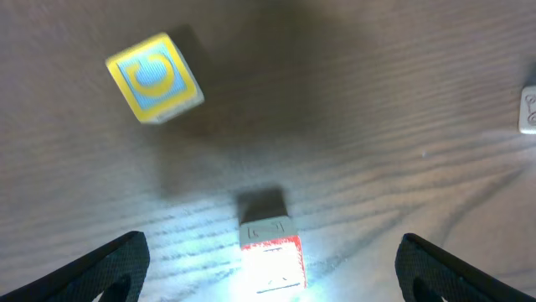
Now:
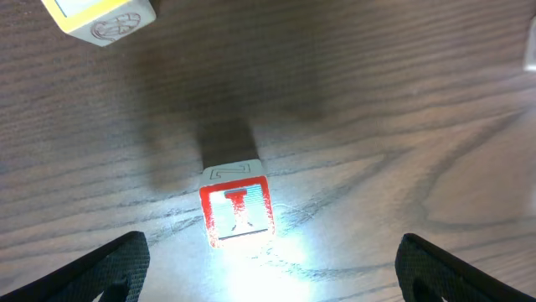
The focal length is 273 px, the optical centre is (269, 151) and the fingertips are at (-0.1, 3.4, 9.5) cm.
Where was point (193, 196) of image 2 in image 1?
[228, 250]
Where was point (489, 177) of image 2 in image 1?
[497, 229]
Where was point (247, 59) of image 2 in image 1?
[278, 130]
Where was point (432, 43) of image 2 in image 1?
[436, 112]
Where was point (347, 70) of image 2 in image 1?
[364, 136]
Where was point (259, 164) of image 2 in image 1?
[289, 222]
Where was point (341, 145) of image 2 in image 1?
[360, 202]
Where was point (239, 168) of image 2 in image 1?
[273, 226]
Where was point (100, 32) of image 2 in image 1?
[162, 116]
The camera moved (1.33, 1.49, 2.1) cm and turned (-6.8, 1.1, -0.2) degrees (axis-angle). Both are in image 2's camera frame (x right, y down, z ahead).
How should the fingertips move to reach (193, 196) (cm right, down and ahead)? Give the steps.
Match in image 1: (228, 250)
Lens distortion: small
Corrected for the turn = (228, 250) rotated by (6.8, -1.1, 0.2) degrees = (224, 215)
Shift in x = 224 - 193 = 31 px
Pixels from centre = 224 - 269 = -45 px
Depth = (focal length * move right - pixels from centre * move ahead) / shift = (273 * 1.33 - (-45) * 2.1) / 31 = (363.09 - (-94.5)) / 31 = 457.59 / 31 = 14.8 cm
Right of the camera = (x - centre x) * depth / focal length = (193 - 269) * 14.8 / 273 = -4.1 cm
Down from the camera = (y - centre y) * depth / focal length = (196 - 151) * 14.8 / 273 = 2.4 cm
Offset = (right, down, depth) - fingertips = (-4.1, 2.4, 14.8) - (-0.1, 3.4, 9.5) = (-4.0, -1.0, 5.3) cm
Between the fingers? no
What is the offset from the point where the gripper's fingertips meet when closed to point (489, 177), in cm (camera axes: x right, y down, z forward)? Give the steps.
Match in image 1: (497, 229)
Lens distortion: small
Corrected for the turn = (497, 229) rotated by (6.8, -1.1, 0.2) degrees = (482, 195)
Shift in y = 195 - 177 = 18 px
Pixels from centre = 195 - 151 = 44 px
Depth = (focal length * move down - pixels from centre * move ahead) / shift = (273 * 1.49 - 44 * 2.1) / 18 = (406.77 - 92.4) / 18 = 314.37 / 18 = 17.5 cm
Right of the camera ~ 14.3 cm
Down from the camera ~ 1.7 cm
Offset = (right, down, depth) - fingertips = (14.3, 1.7, 17.5) - (-0.1, 3.4, 9.5) = (14.4, -1.7, 8.0) cm
Between the fingers? no
